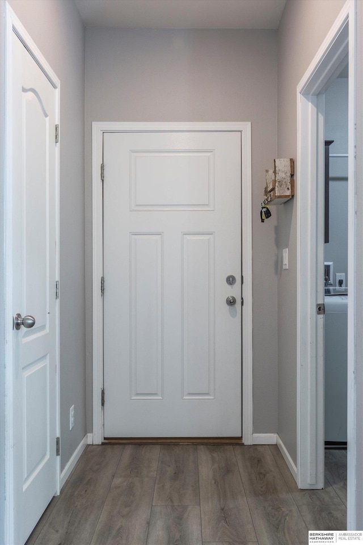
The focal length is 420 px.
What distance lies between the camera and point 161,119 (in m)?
2.74

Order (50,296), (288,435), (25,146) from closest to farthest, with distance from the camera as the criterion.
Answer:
1. (25,146)
2. (50,296)
3. (288,435)

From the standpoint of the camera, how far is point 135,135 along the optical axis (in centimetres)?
275

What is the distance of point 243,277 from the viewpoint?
2744mm

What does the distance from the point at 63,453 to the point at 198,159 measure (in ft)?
6.27

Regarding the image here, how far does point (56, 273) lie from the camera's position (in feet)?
6.95

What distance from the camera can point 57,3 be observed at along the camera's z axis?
6.99 ft

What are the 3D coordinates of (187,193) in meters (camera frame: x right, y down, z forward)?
(0.04, -0.52, 2.75)

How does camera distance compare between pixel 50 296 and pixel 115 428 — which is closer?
pixel 50 296

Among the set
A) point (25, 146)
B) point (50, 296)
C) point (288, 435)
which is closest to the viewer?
point (25, 146)

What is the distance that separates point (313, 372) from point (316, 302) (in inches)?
13.9

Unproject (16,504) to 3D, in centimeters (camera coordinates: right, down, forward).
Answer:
(-62, 87, 158)

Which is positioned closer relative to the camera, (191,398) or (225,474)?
(225,474)

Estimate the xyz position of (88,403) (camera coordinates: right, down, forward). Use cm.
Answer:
(-60, 85, 274)

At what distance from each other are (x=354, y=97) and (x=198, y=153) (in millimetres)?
1479

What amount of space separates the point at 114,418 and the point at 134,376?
0.30 meters

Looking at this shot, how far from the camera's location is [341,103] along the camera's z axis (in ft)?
10.5

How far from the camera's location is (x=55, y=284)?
6.88ft

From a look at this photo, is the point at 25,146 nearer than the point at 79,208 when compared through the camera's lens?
Yes

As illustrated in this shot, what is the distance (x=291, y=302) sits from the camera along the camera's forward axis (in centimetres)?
237

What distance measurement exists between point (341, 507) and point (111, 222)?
2021mm

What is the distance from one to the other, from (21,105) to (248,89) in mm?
1615

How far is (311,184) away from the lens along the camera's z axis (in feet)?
6.97
